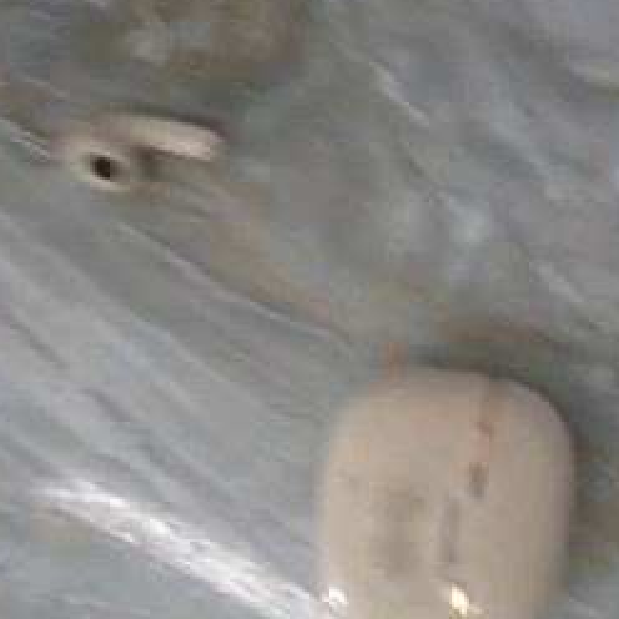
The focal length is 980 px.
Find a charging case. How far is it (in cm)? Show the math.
Pixel: (445, 512)
Opposite edges: (318, 542), (570, 542)
Size in pixels = 570 - 318 = 252 px
True size ~ 4.5 cm
Distance from the camera = focal length * true size / size in pixels = 980 * 4.5 / 252 = 17.5 cm
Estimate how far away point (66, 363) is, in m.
0.220
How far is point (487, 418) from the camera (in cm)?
16.7
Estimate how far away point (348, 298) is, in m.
0.195
